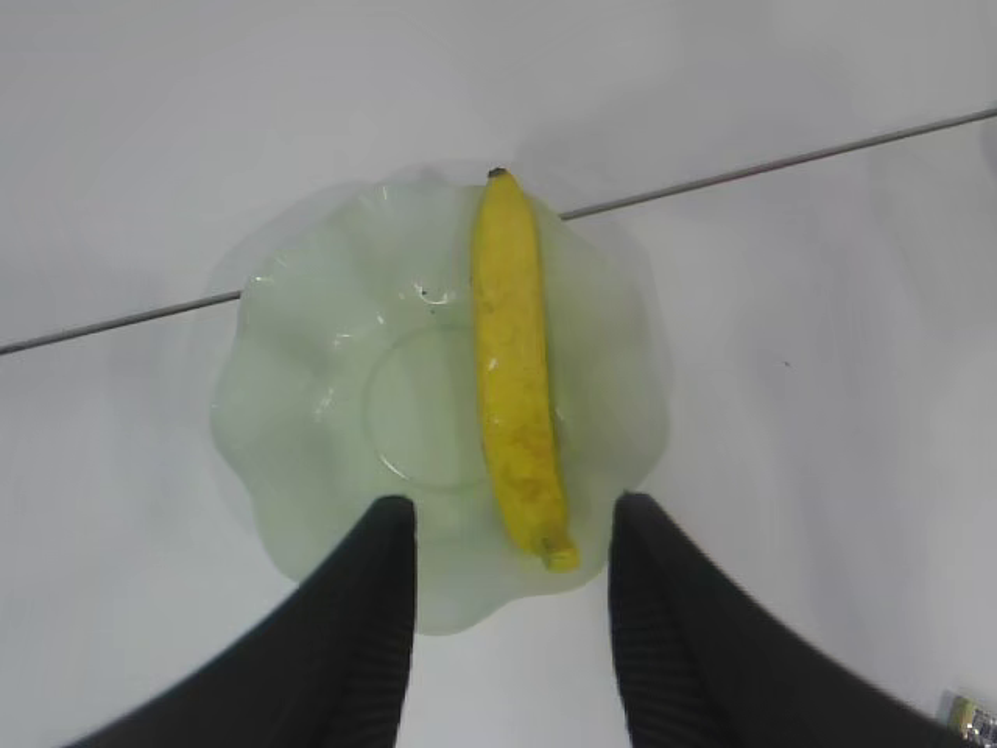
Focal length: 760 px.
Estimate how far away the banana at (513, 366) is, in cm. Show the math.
Real size ≈ 19.0 cm
Edge pixels: (489, 173), (537, 554)
Size in the image = sqrt((537 - 489)^2 + (554 - 173)^2) = 384 px
Depth = focal length * real size / size in the image = 760 * 19.0 / 384 = 37.6 cm
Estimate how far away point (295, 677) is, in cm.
7.2
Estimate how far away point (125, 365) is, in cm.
42.2
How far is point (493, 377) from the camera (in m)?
0.39
